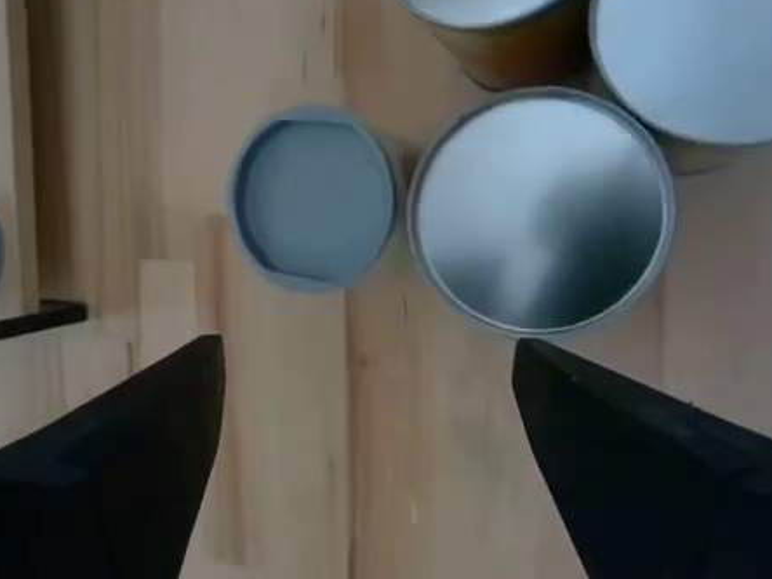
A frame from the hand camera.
[request] To make the centring error on the wider silver-topped can at 541,214 worse, should the camera be rotated left or right?
[reply] left
[request] Which way would a fan aimed from the small blue-topped can at 315,200 at the wider silver-topped can at 541,214 push the air, left or right as seen by the camera?
[reply] right
